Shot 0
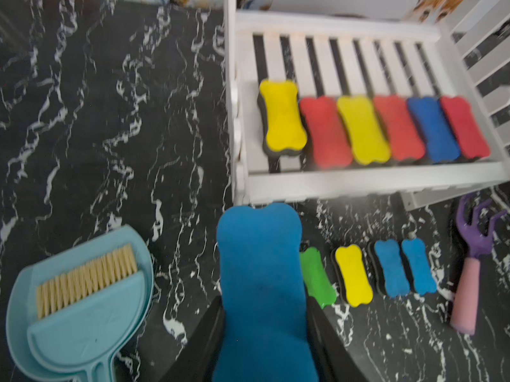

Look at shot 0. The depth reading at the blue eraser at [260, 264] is 9.0 cm.
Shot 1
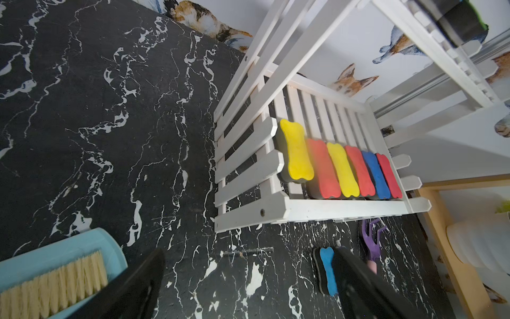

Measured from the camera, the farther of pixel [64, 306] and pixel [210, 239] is pixel [210, 239].
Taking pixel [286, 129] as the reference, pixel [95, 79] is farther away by 6.5 cm.
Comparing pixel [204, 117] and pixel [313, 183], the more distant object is pixel [204, 117].
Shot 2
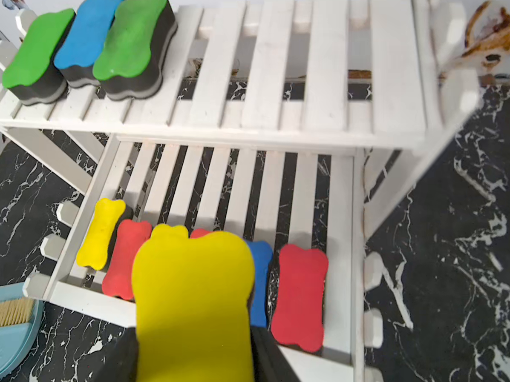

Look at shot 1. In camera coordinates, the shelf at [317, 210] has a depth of 19.6 cm.
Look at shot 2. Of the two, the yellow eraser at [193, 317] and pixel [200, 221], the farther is pixel [200, 221].
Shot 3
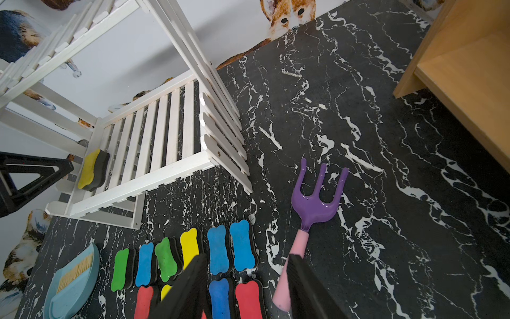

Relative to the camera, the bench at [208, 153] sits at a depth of 22.8 cm.
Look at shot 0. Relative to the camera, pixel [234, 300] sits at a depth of 8.7 cm.
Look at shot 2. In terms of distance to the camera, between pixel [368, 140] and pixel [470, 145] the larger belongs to pixel [470, 145].
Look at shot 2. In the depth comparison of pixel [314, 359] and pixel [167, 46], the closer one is pixel [167, 46].
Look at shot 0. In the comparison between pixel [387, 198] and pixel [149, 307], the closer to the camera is pixel [149, 307].
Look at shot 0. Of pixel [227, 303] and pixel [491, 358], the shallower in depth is pixel [227, 303].
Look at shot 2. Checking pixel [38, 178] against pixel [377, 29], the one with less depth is pixel [377, 29].
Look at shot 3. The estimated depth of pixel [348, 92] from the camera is 35.5 cm.
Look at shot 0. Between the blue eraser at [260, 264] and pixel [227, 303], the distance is 1.9 cm.
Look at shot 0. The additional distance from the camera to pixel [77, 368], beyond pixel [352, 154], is 4.7 cm.
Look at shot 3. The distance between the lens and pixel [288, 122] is 38.2 cm.
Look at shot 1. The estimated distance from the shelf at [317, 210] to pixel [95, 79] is 35.9 cm.
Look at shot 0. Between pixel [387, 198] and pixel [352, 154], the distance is 20.8 cm.
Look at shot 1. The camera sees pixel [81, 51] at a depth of 27.7 cm.
